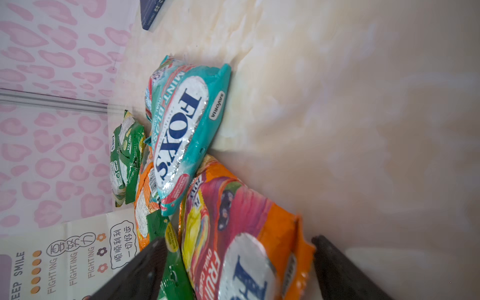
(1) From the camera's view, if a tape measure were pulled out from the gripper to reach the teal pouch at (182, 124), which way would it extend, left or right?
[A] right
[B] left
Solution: [B] left
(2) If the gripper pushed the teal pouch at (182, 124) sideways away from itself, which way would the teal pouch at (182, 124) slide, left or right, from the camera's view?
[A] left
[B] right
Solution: [A] left
